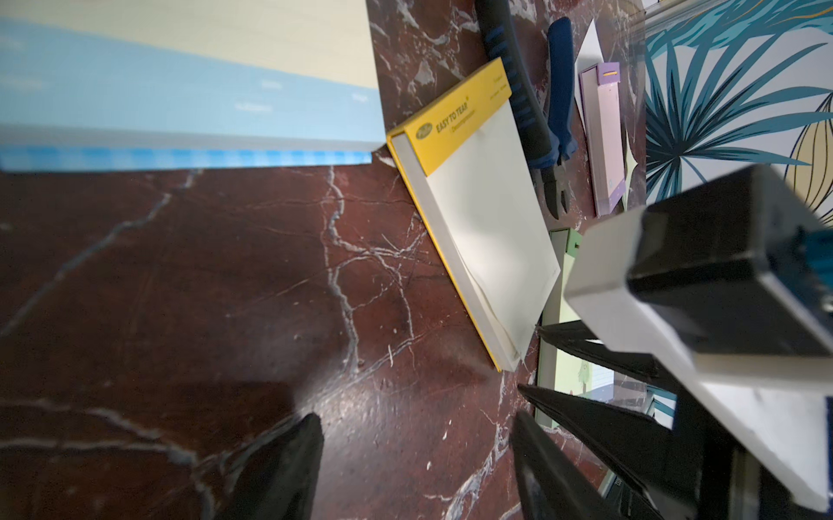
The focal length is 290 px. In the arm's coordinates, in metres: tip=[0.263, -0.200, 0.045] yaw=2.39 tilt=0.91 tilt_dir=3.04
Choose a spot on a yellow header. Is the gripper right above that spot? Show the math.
Yellow header: at (449, 120)
Where the gripper would land: (359, 395)
Offset right in the image ≈ 0.033 m
Offset up in the image ≈ 0.109 m
Image right, in the arm's axes = (cos(yaw), sin(yaw)) = (cos(2.39), sin(2.39)) = (-0.731, 0.683)
Image up, in the arm's axes = (-sin(yaw), cos(yaw)) = (-0.683, -0.731)
Move = offset right * image right + offset up * image up = 0.033 * (-0.731, 0.683) + 0.109 * (-0.683, -0.731) = (-0.099, -0.057) m
Goal = tip + move = (0.263, -0.200) + (-0.099, -0.057) = (0.164, -0.257) m
Length of the move = sqrt((-0.099)^2 + (-0.057)^2) = 0.114 m
Lined up (within 0.02 m)? 0.114 >= 0.02, so no
